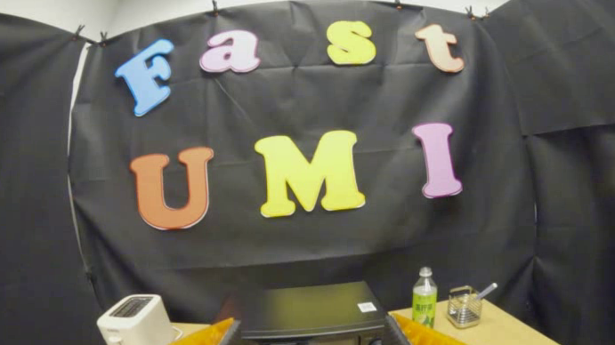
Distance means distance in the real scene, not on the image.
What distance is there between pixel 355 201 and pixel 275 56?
0.701 m

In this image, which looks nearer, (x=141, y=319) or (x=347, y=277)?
(x=141, y=319)

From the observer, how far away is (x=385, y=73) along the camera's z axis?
1.055 meters

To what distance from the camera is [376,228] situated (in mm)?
915

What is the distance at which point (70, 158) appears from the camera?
0.874 m

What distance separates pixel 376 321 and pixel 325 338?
9.0 cm

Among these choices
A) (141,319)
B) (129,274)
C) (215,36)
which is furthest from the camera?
(215,36)

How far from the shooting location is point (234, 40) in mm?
1066

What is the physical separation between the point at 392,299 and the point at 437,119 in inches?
30.02

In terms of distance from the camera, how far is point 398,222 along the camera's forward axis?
919 millimetres

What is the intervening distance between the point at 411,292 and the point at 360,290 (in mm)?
447

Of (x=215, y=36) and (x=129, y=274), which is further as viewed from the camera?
(x=215, y=36)

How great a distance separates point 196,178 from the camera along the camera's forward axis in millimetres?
949

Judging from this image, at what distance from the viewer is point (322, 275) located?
0.874 metres

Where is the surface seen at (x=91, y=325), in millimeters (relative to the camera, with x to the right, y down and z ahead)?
(-858, 629, 737)

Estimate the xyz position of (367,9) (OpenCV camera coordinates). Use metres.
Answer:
(0.259, -0.874, 1.117)

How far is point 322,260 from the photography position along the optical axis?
884mm

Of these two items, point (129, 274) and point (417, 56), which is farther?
point (417, 56)

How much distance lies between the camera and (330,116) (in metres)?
1.017

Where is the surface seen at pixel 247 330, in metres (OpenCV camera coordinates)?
(-0.100, 0.288, 0.399)

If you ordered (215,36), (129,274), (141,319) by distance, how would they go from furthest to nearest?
(215,36) → (129,274) → (141,319)

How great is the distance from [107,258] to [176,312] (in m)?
0.361

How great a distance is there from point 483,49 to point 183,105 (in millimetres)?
1310
